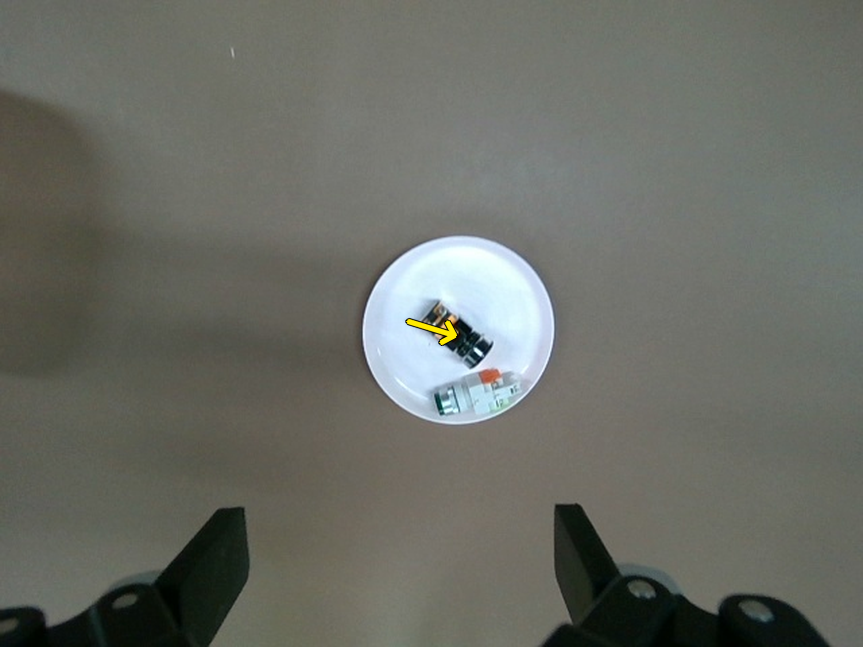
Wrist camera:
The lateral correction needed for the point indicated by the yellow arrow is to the right.
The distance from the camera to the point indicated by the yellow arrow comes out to 0.477 m.
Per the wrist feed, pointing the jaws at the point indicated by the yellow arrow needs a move up.
